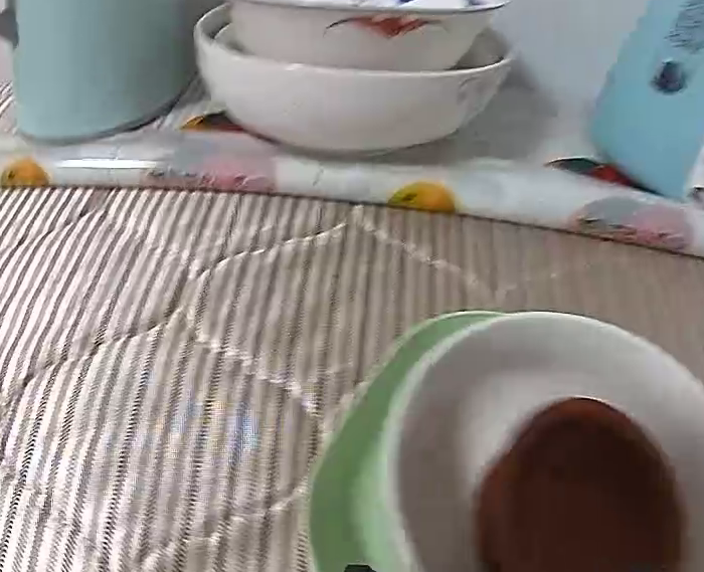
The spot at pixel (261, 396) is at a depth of 26 cm.
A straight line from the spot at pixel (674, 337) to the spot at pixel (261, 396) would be 22 cm long.
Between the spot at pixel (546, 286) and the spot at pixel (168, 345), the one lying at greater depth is the spot at pixel (546, 286).
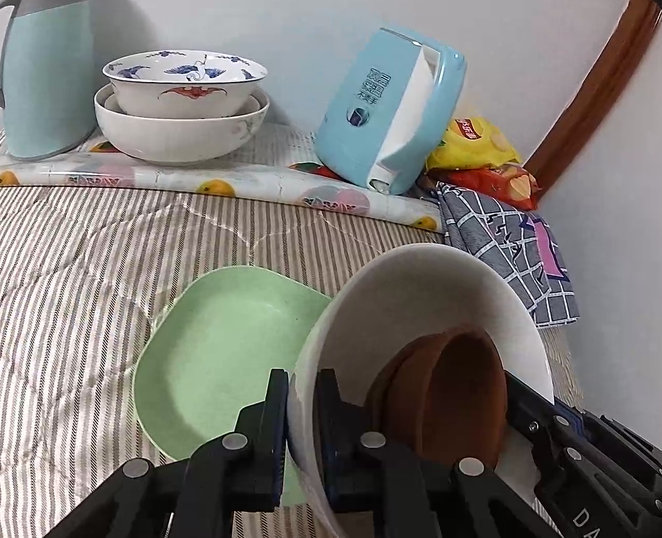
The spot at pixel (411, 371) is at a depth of 9 cm.
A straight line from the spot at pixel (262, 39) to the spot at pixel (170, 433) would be 45 cm long.
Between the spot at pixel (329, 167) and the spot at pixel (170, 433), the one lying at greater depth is the spot at pixel (329, 167).
